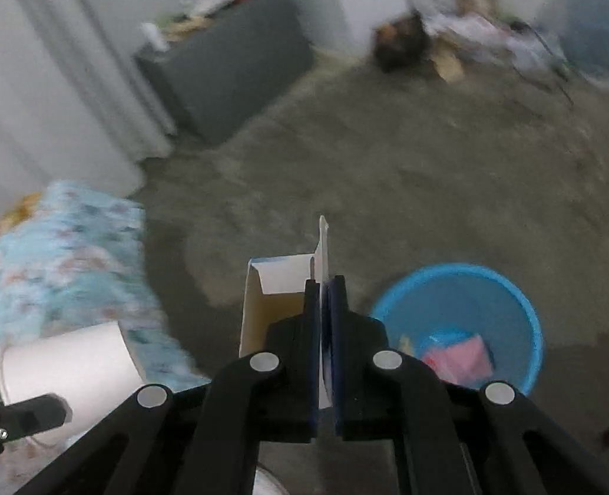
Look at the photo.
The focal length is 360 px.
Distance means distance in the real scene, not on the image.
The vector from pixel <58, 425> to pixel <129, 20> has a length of 1.39 m.
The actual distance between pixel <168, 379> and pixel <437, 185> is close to 0.76 m.
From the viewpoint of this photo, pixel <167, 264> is 1.03 m away.
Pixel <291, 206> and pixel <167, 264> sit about 0.41 m from each other.
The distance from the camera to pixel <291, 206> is 0.99 m.
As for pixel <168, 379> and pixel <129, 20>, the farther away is pixel <129, 20>.
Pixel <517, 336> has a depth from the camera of 0.48 m.
